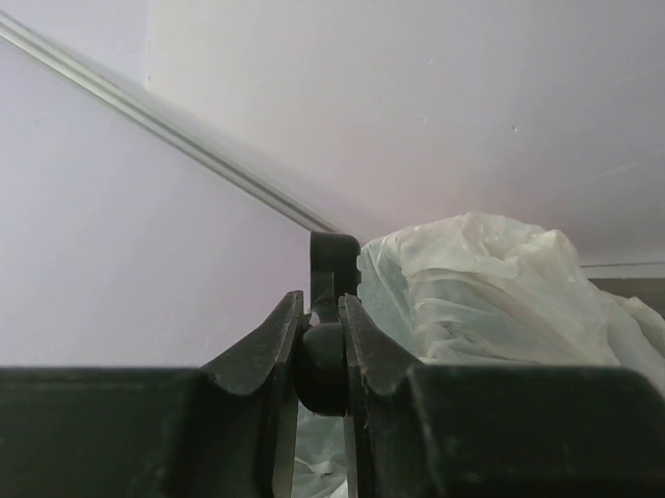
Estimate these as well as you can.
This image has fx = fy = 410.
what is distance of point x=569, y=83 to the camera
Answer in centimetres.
The depth is 30.5 centimetres.
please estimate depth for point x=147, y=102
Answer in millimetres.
About 678 millimetres.
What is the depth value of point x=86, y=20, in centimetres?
It's 53.7 centimetres away.
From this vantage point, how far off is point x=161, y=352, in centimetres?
It's roughly 69.3 centimetres from the lens.
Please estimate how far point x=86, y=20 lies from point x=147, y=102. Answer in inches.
~6.0 inches
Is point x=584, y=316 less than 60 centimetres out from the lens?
Yes.
